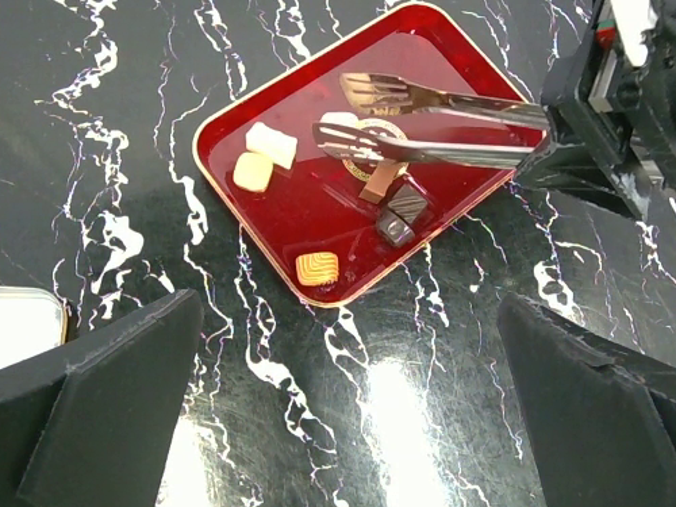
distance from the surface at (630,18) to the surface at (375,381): 0.262 m
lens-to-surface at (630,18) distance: 0.183 m
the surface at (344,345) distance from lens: 0.367 m
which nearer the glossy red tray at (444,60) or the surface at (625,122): the surface at (625,122)
